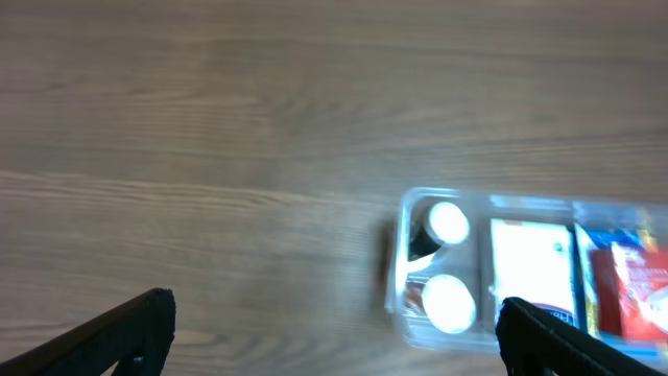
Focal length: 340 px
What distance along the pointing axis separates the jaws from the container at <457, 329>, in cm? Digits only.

9.6

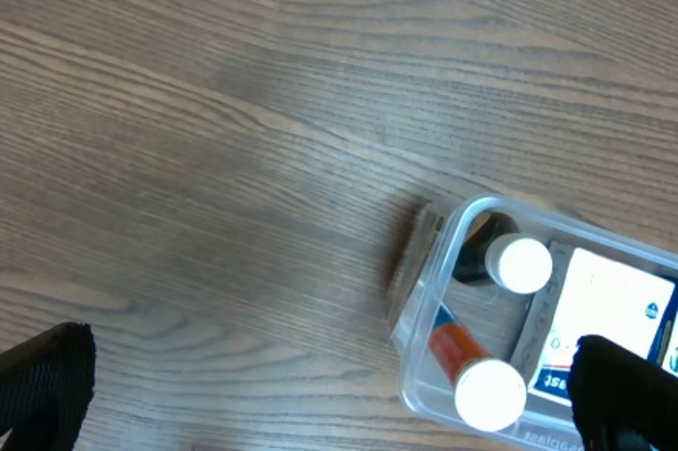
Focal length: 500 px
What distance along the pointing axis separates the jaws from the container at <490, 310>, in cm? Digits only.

22.6

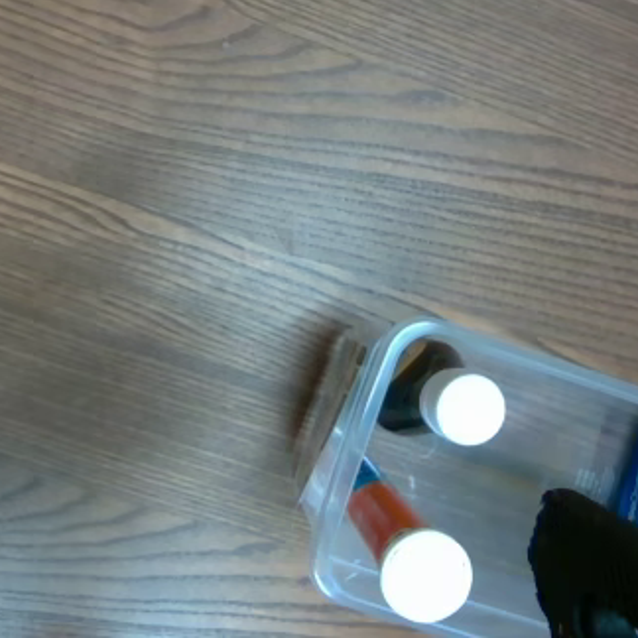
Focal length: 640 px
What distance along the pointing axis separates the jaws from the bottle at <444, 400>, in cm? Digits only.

14.3

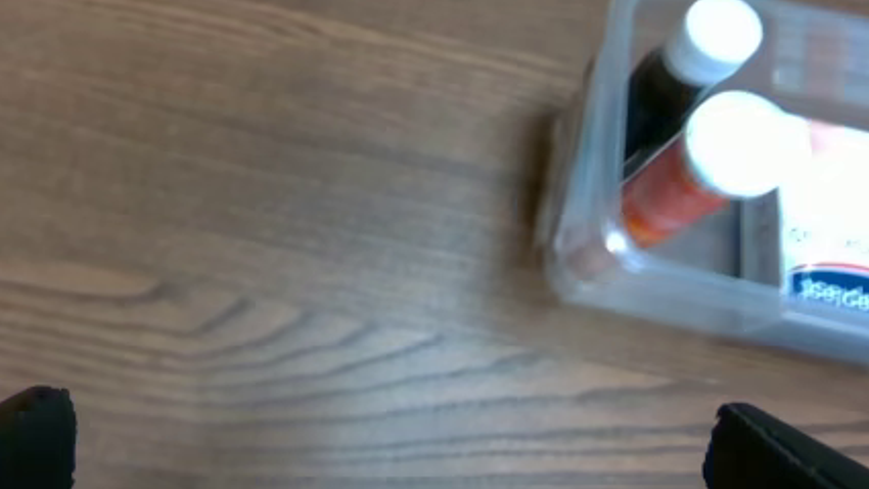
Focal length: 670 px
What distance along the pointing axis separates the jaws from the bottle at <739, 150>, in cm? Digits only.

12.0

